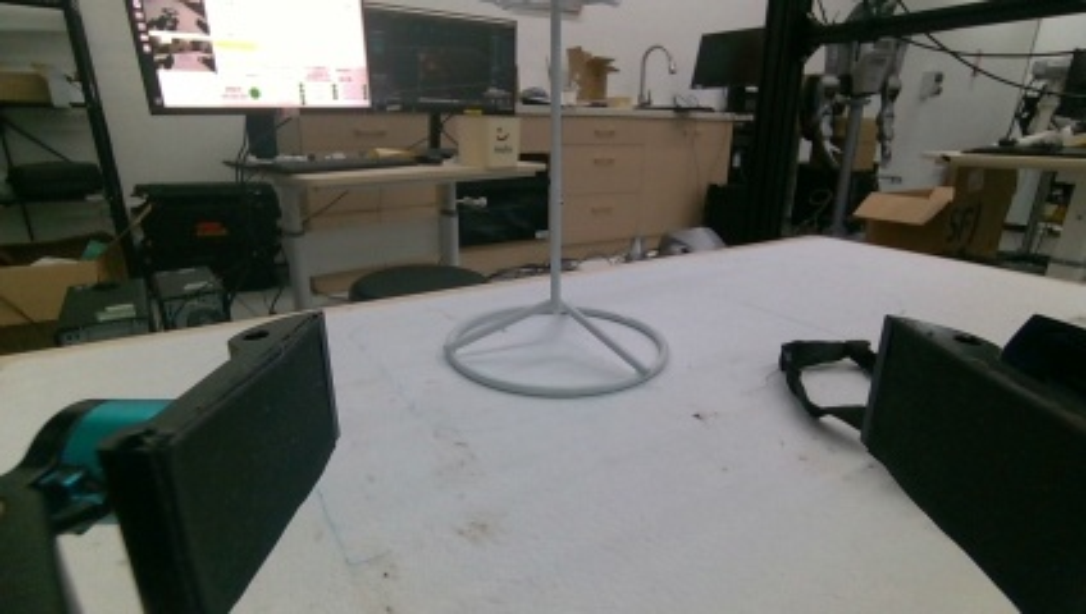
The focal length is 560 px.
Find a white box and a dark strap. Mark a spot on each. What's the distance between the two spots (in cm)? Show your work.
White box: at (487, 134), depth ≈ 160.1 cm
Dark strap: at (805, 354), depth ≈ 31.7 cm
Difference in the image plane ≈ 60.9 cm
Depth difference = 160.1 - 31.7 = 128.4 cm
Total distance = sqrt(difference in the image plane^2 + depth difference^2) = sqrt(60.9^2 + 128.4^2) = 142.1 cm
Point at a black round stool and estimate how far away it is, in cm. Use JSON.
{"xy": [400, 280], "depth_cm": 127.9}
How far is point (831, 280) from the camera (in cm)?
50.8
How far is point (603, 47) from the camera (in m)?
3.313
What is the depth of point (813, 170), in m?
3.509
